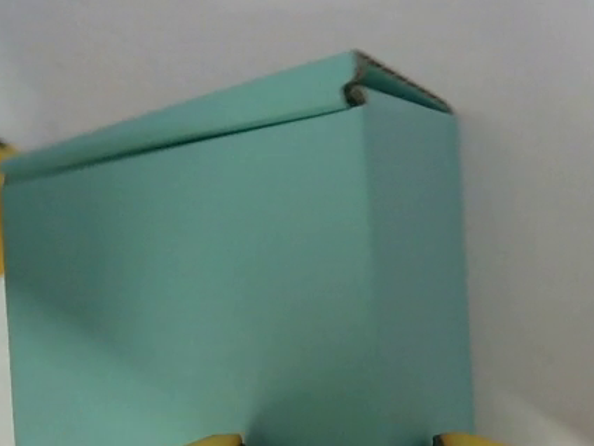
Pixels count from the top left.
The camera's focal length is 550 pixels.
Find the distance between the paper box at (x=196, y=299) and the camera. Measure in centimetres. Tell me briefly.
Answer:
Along the camera's viewing axis, the paper box at (x=196, y=299) is 10.2 centimetres out.
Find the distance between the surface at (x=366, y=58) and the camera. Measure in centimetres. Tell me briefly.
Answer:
Along the camera's viewing axis, the surface at (x=366, y=58) is 8.5 centimetres out.
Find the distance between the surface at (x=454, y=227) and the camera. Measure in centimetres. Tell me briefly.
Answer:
Along the camera's viewing axis, the surface at (x=454, y=227) is 10.5 centimetres out.
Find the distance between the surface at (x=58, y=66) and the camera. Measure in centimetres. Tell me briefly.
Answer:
Along the camera's viewing axis, the surface at (x=58, y=66) is 19.1 centimetres out.
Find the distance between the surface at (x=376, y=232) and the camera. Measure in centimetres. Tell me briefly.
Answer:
Along the camera's viewing axis, the surface at (x=376, y=232) is 8.0 centimetres out.
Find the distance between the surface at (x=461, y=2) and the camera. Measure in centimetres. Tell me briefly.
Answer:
Along the camera's viewing axis, the surface at (x=461, y=2) is 10.9 centimetres out.
